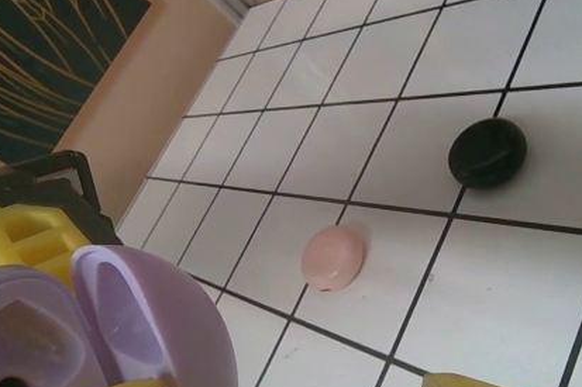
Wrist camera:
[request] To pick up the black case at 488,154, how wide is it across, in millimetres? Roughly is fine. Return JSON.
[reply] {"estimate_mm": 49}
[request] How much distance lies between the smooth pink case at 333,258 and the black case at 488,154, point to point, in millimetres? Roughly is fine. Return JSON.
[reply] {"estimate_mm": 125}
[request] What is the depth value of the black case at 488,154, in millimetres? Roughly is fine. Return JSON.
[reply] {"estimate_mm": 339}
